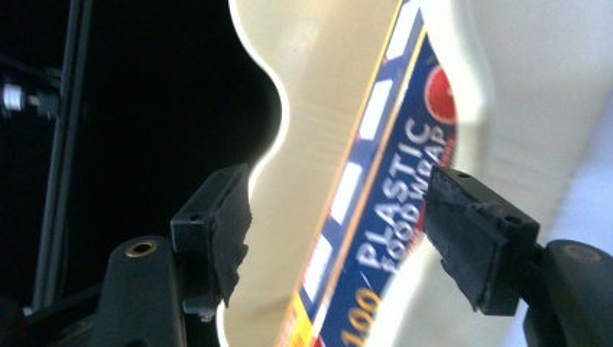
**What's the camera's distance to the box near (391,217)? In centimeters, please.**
That's 16.7 cm.

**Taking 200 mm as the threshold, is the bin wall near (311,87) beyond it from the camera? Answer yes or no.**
Yes.

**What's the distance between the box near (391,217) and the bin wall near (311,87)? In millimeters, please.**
Straight line: 129 mm.

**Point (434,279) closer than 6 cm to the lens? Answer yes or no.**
No.

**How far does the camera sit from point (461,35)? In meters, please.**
Point (461,35) sits about 0.132 m away.

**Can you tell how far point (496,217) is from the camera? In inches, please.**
Roughly 2.8 in.

